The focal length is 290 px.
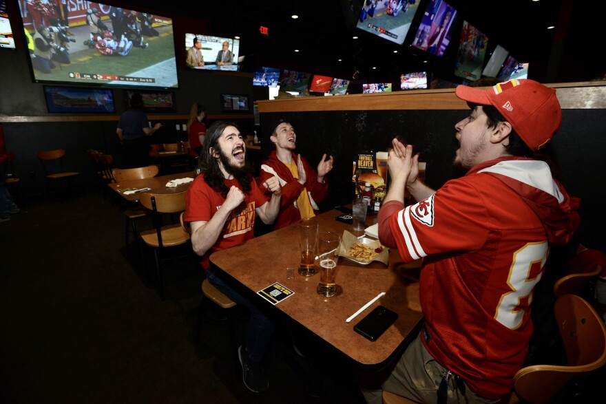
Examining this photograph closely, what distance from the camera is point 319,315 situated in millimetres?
1038

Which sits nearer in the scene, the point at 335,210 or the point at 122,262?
the point at 335,210

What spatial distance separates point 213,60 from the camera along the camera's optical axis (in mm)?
7875

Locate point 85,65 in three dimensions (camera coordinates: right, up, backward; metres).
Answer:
(-4.55, 2.87, -5.98)

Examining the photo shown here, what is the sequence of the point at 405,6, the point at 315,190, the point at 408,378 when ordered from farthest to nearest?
the point at 405,6, the point at 315,190, the point at 408,378

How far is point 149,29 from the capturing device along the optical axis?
6645 mm

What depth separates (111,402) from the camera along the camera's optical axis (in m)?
1.74

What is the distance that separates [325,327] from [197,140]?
5470mm

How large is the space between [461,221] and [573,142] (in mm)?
1291

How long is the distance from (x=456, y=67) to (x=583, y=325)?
711 centimetres

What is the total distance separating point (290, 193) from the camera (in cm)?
228

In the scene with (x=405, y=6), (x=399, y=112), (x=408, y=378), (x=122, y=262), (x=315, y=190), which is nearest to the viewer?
(x=408, y=378)

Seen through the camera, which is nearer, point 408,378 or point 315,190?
point 408,378

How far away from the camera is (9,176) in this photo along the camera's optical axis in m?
5.62

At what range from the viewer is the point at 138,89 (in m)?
6.81

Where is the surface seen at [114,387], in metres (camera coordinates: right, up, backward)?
(-1.20, -1.19, -1.82)

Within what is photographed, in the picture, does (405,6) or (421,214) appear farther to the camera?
(405,6)

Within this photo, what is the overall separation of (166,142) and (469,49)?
776 centimetres

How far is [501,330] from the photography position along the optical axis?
92 centimetres

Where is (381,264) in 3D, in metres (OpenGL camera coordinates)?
(0.39, -0.31, -1.40)

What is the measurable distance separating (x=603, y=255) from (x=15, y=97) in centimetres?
848

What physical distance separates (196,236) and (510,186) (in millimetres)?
1463

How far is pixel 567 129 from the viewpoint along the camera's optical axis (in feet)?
5.16
